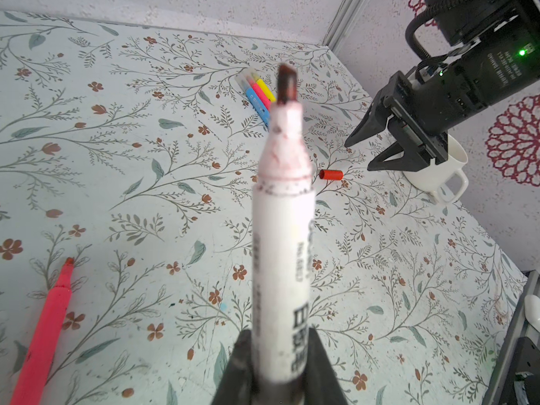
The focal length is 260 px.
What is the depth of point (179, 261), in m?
0.268
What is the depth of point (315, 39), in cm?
75.3
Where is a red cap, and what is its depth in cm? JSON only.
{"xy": [329, 174], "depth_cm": 42.3}
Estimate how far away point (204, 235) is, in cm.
29.4
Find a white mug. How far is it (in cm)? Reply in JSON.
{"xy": [429, 179], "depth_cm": 51.0}
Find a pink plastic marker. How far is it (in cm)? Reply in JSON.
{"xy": [36, 367], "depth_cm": 18.1}
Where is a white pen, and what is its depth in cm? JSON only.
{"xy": [283, 190], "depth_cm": 5.9}
